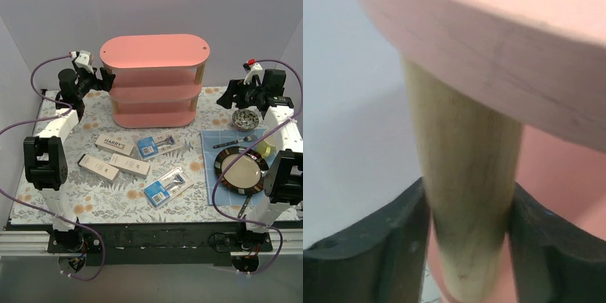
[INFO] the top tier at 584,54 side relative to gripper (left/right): right
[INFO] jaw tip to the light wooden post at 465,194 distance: 49 millimeters
